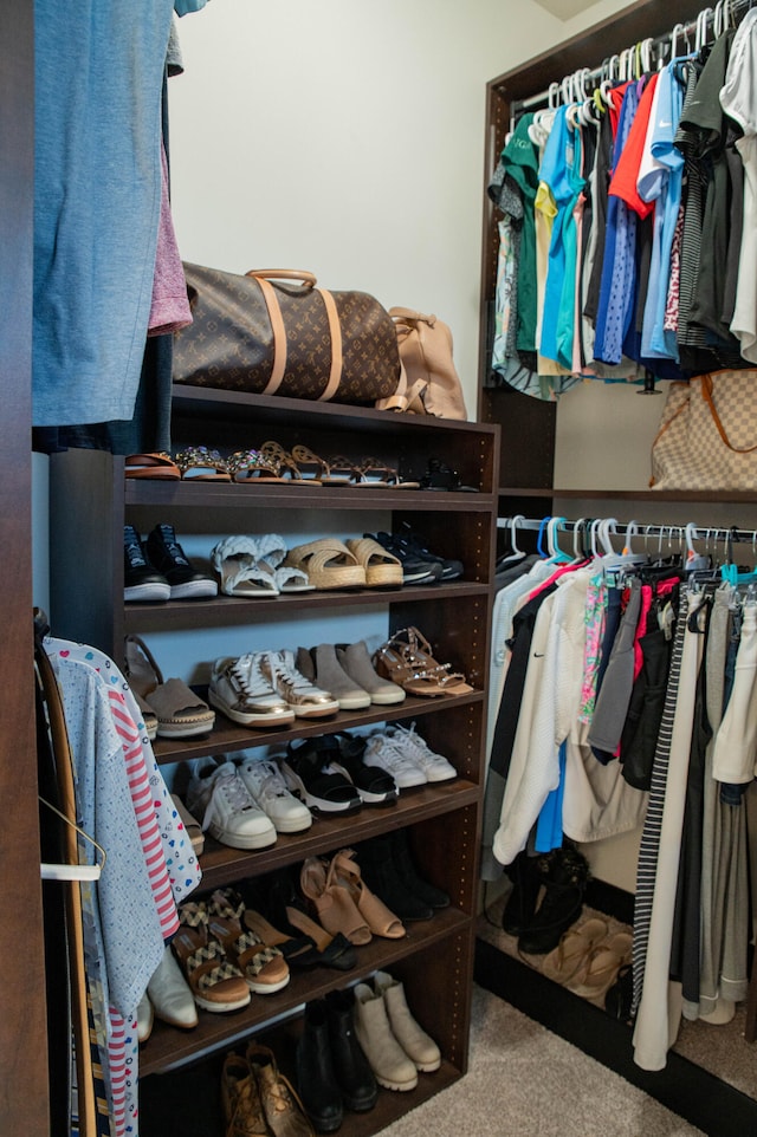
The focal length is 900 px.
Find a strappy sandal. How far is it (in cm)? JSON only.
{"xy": [207, 963], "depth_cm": 164.0}
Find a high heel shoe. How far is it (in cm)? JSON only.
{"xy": [332, 901], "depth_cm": 188.7}
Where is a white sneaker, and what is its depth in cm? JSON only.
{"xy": [227, 806], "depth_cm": 166.0}
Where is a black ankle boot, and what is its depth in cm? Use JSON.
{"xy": [318, 1071], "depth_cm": 181.4}
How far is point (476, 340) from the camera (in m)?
2.397
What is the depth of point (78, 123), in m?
0.939
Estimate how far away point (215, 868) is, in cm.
155.3
